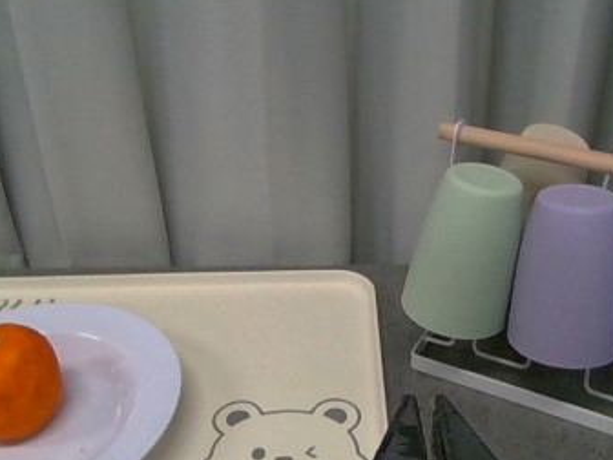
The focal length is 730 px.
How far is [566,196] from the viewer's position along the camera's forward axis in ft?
1.50

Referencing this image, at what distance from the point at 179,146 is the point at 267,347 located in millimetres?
198

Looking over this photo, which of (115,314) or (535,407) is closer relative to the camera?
(535,407)

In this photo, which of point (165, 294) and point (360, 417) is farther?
point (165, 294)

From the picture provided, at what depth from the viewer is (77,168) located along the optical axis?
2.138 ft

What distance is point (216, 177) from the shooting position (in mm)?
664

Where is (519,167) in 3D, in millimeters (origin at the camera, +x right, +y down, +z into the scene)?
(152, -45, 514)

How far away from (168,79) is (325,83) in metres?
0.13

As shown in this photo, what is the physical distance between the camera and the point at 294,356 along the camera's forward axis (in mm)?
579

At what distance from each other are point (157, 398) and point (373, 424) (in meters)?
0.15

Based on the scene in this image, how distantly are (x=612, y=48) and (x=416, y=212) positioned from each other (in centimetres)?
22.9

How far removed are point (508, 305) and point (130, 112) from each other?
35.3 centimetres

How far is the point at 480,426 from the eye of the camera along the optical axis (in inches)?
19.87

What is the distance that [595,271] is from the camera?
1.454ft

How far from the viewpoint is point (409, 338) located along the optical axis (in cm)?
59.8

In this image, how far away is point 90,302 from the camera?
666 mm

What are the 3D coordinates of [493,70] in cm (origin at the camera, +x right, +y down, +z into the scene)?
(16.8, -14.3, 65.0)

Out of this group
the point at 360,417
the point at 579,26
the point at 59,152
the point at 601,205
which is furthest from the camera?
the point at 59,152

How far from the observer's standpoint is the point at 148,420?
1.555 ft

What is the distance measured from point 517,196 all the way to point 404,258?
0.837ft

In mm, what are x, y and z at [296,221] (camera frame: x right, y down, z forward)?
(-9, -7, 685)

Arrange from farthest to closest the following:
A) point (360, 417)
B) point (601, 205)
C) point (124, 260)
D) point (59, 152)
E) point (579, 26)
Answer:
point (124, 260) > point (59, 152) > point (579, 26) > point (360, 417) > point (601, 205)
